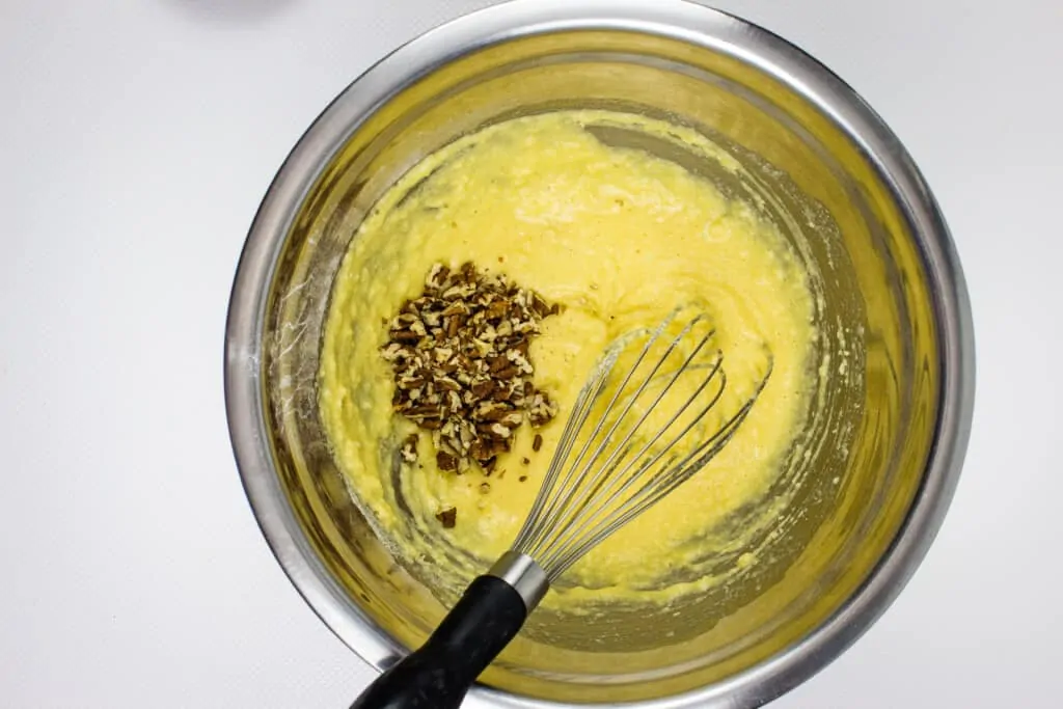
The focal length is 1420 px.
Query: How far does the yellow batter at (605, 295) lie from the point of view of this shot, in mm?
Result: 583 millimetres
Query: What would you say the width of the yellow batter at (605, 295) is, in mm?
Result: 197 millimetres
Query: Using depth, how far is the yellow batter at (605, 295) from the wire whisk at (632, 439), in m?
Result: 0.060 metres
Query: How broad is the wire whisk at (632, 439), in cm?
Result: 5.5 centimetres
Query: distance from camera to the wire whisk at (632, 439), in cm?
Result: 58.3 centimetres
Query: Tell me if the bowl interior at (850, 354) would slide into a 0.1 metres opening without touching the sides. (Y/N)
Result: N
